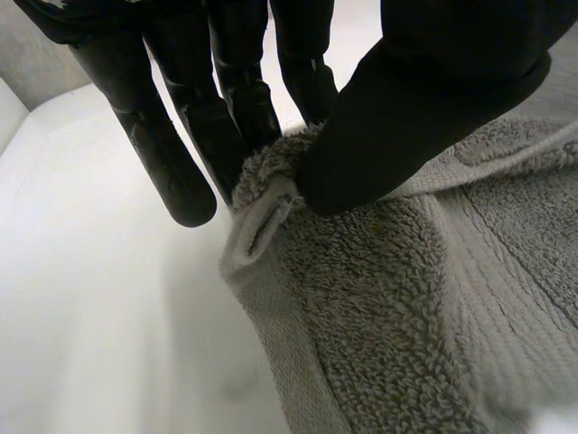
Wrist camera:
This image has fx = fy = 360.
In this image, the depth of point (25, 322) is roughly 22 cm.
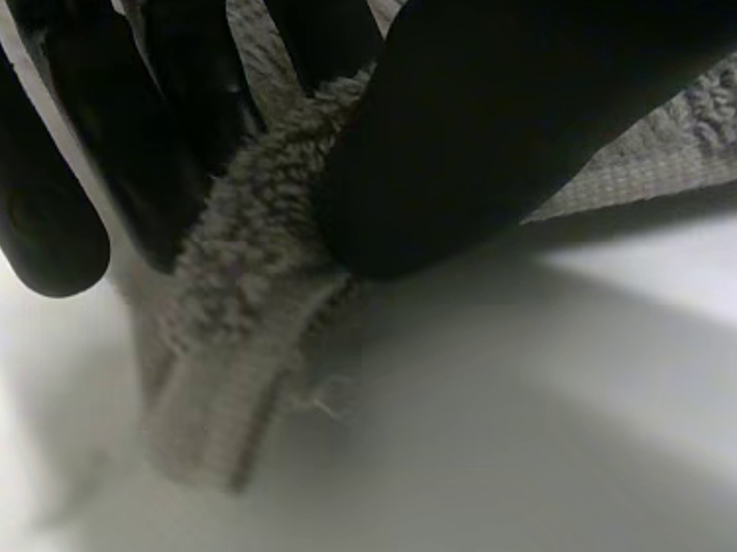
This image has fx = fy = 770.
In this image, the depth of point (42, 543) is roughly 12 cm.
